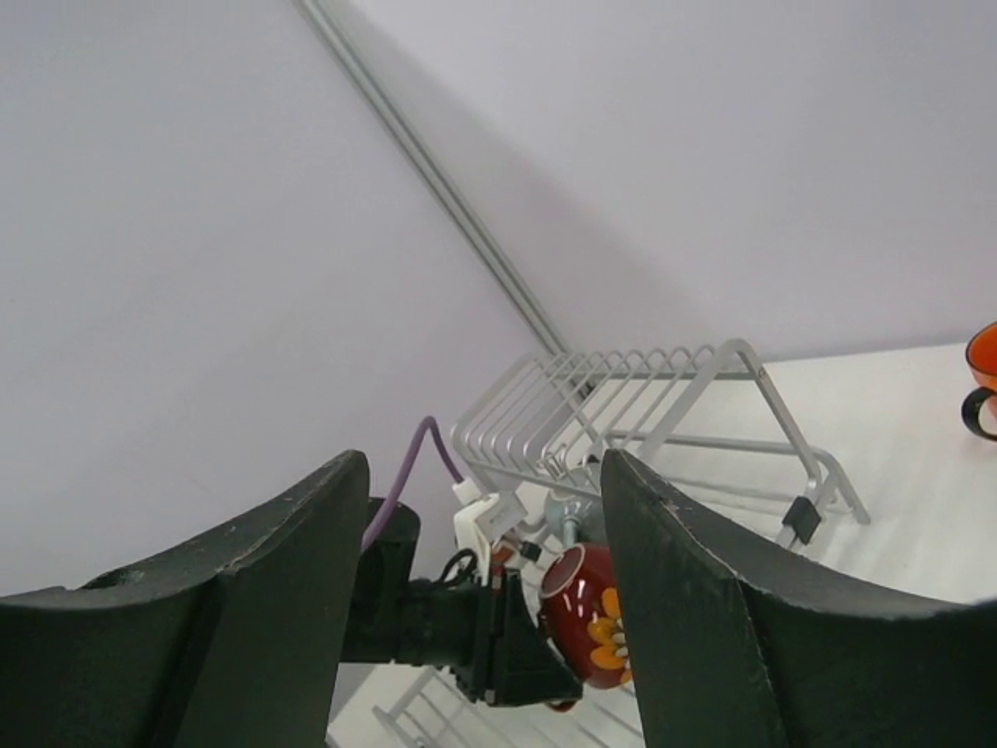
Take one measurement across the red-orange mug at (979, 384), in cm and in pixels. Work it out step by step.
Real span ≈ 9.0 cm
Endpoints: (979, 332), (979, 435)
Span in pixels = 435 − 332 = 103 px
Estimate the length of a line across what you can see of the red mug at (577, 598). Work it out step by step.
Real span ≈ 10.5 cm
Endpoints: (568, 549), (593, 686)
Span in pixels = √((593 − 568)² + (686 − 549)²) = 139 px
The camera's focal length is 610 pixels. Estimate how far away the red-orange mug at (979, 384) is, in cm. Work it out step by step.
Distance from the camera = focal length × real span / span in pixels = 610 × 9.0 / 103 = 53.3 cm
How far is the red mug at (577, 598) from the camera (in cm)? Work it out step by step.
Distance from the camera = focal length × real span / span in pixels = 610 × 10.5 / 139 = 46.1 cm
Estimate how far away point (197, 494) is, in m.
0.785
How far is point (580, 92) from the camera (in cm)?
74.2
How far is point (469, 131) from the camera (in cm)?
90.0
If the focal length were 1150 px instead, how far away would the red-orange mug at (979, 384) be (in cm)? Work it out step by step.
Distance from the camera = focal length × real span / span in pixels = 1150 × 9.0 / 103 = 100.5 cm
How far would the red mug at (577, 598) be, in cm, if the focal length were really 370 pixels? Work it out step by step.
Distance from the camera = focal length × real span / span in pixels = 370 × 10.5 / 139 = 27.9 cm
